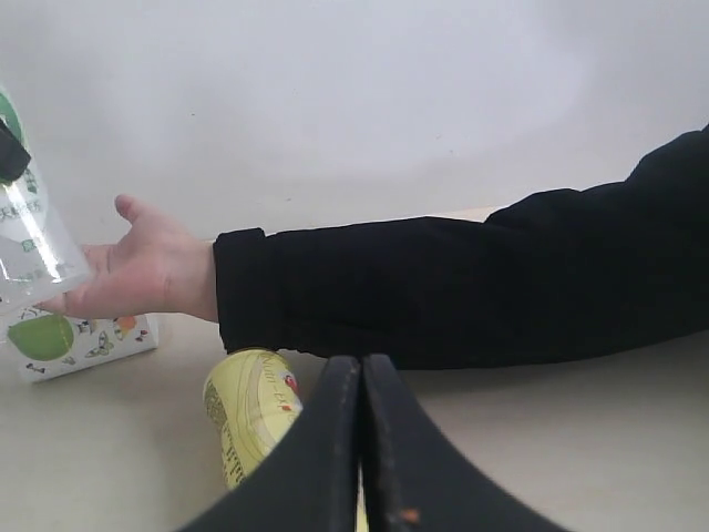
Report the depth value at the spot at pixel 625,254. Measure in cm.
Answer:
33.9 centimeters
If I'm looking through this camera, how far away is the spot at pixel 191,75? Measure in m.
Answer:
0.621 meters
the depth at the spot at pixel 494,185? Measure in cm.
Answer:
68.9 centimeters
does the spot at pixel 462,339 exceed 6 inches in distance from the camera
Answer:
yes
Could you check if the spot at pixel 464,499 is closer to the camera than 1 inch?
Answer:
no
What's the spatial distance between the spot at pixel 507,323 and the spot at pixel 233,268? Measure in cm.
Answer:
18.5 centimeters
